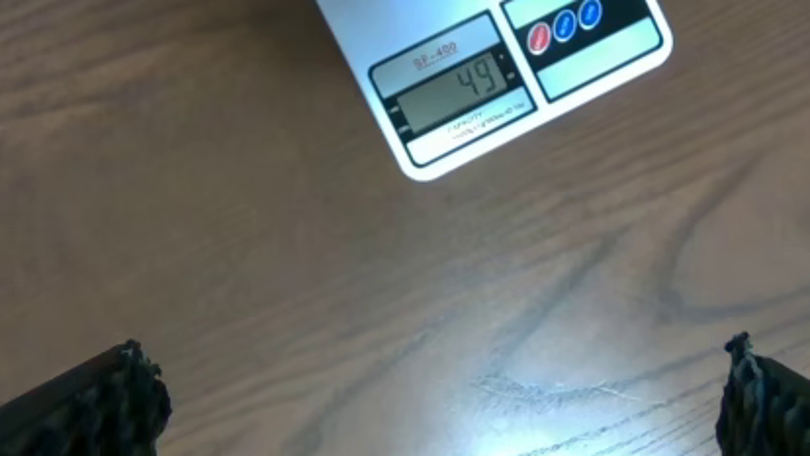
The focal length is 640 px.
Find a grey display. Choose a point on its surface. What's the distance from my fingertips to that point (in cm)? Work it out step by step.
Where the fingertips would meet: at (443, 394), depth ~ 9.5 cm
Grey display: at (472, 83), depth ~ 31.3 cm
Ahead = object depth - fingertip depth = 31.3 - 9.5 = 21.8 cm
Right of the fingertips ~ 1.2 cm
Down from the fingertips ~ -7.6 cm
Total distance = sqrt(ahead**2 + right**2 + down**2) = sqrt(21.8**2 + 1.2**2 + (-7.6)**2) = 23.1 cm
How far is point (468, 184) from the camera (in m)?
0.326
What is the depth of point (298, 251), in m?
0.321
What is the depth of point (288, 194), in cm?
32.4
